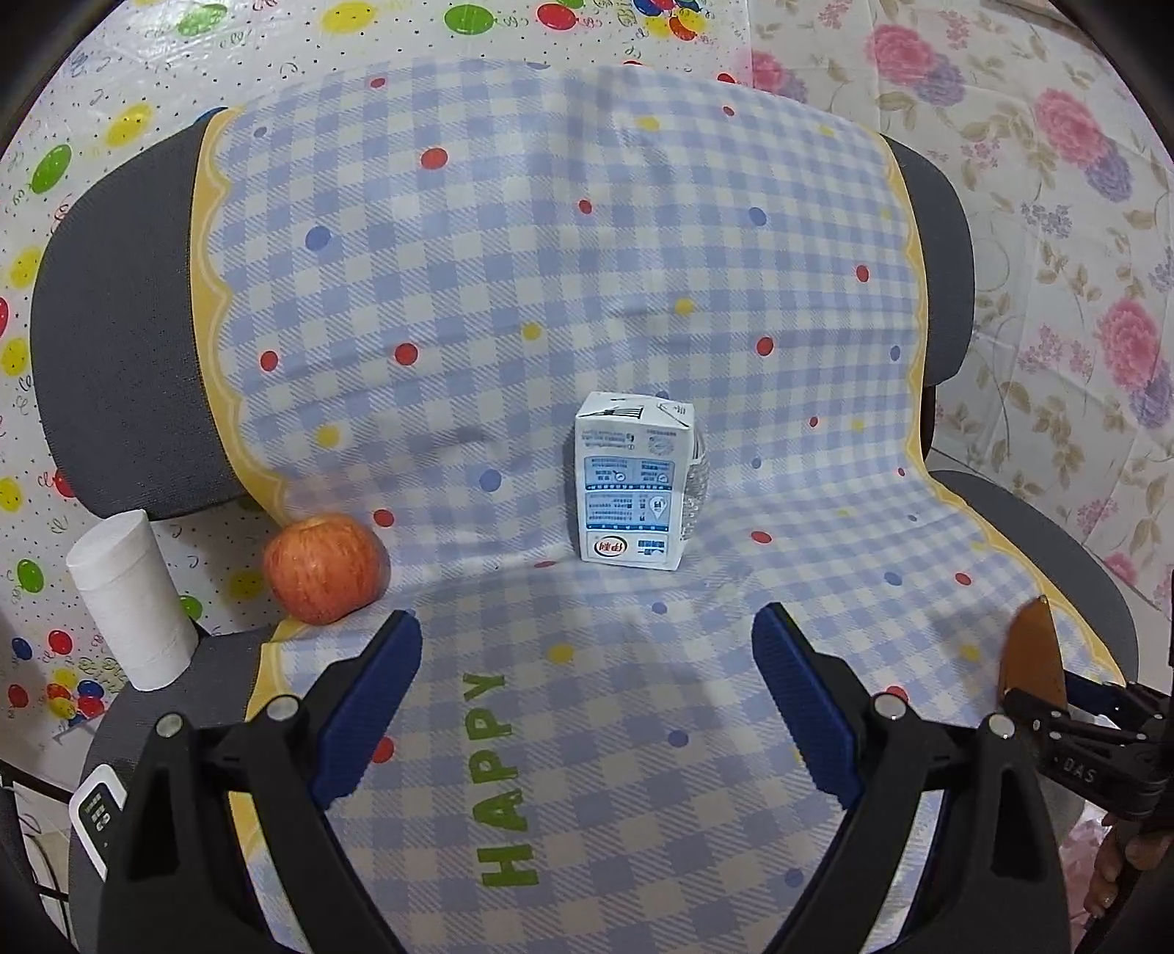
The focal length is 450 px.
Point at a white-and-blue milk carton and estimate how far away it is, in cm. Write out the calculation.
Location: (635, 485)
Edges: (633, 567), (645, 395)
Span in the image = √((645 − 633)² + (567 − 395)²) = 172 px
True span ≈ 11.3 cm
Distance from the camera = focal length × true span / span in the image = 450 × 11.3 / 172 = 29.6 cm
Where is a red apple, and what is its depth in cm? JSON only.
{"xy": [323, 566], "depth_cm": 23.5}
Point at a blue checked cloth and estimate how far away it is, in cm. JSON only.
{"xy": [514, 309], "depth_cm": 23.6}
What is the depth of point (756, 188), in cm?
25.8
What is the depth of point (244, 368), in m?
0.199
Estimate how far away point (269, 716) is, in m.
0.062
